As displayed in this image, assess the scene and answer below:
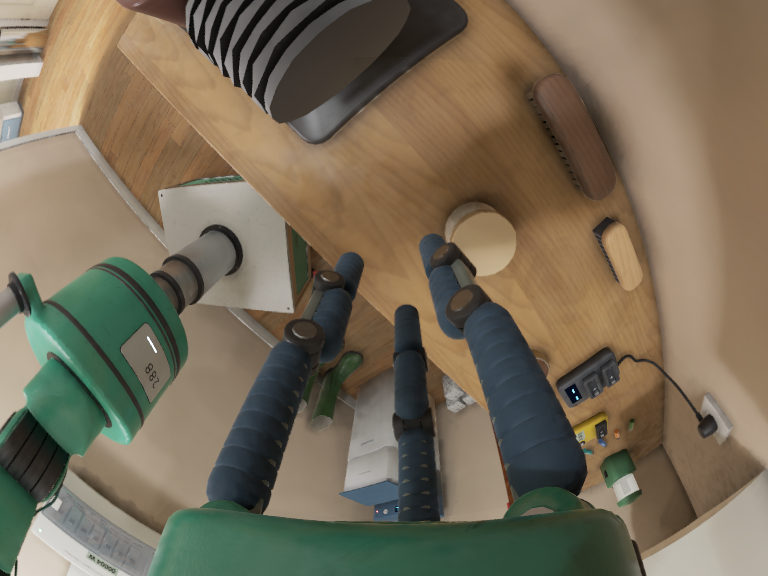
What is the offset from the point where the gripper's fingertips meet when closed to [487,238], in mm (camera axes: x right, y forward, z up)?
(94, 107, 47)

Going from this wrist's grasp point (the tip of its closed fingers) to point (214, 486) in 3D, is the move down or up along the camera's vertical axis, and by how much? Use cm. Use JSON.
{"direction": "down", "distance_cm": 4.5}

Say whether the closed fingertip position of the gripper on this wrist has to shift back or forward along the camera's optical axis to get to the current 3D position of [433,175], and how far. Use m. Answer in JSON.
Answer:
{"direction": "forward", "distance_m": 0.129}

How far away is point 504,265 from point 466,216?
2.60 inches

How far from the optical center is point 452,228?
287 mm

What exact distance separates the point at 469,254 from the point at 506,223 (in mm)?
49

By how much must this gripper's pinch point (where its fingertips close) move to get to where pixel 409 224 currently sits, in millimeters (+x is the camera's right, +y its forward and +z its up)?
(21, 157, 70)

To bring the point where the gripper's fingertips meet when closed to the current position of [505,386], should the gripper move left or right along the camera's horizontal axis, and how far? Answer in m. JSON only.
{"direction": "right", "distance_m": 0.019}

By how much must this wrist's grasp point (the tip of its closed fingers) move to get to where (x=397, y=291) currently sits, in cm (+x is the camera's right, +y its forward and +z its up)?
(0.9, 19.8, -0.6)

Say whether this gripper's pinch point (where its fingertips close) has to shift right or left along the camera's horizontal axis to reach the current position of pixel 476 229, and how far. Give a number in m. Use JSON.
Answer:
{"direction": "right", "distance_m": 0.082}

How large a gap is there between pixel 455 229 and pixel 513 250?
0.065 m

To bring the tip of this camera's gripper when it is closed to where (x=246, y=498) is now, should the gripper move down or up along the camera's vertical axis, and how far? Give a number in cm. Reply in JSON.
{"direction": "down", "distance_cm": 4.7}

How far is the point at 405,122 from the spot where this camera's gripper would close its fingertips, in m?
0.199

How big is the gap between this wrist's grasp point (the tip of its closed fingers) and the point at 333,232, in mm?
189

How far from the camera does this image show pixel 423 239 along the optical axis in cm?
16.2

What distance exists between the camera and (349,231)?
1.086 feet

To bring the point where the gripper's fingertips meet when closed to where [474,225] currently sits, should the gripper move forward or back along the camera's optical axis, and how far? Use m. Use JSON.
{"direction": "forward", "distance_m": 0.101}

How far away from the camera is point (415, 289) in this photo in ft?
1.189

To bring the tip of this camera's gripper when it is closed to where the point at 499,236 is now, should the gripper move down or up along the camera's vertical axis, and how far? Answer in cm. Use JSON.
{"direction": "up", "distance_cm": 4.9}

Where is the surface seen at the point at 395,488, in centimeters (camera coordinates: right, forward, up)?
(4.6, 99.4, -80.7)
